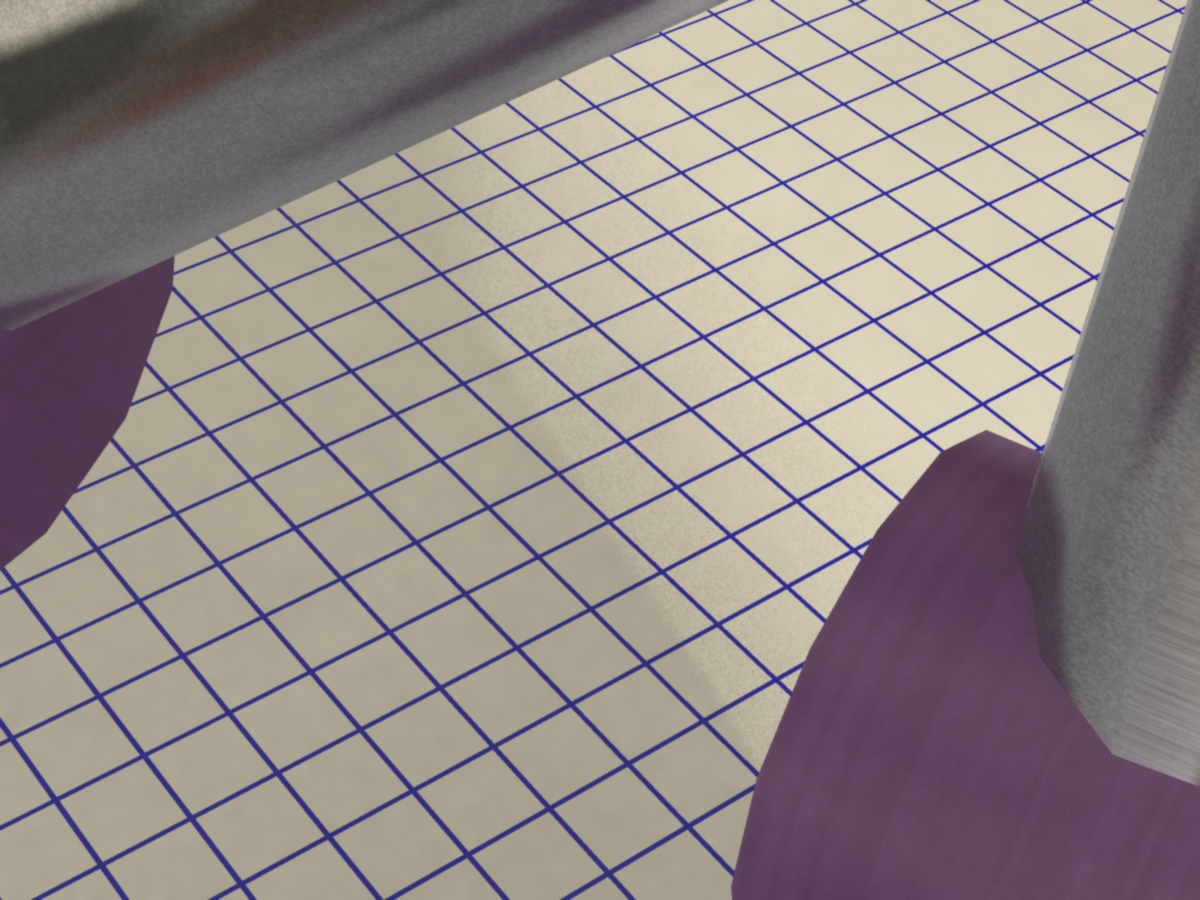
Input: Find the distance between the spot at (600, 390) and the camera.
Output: approx. 680 mm
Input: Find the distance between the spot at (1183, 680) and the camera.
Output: approx. 279 mm
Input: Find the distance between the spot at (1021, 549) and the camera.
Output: approx. 303 mm
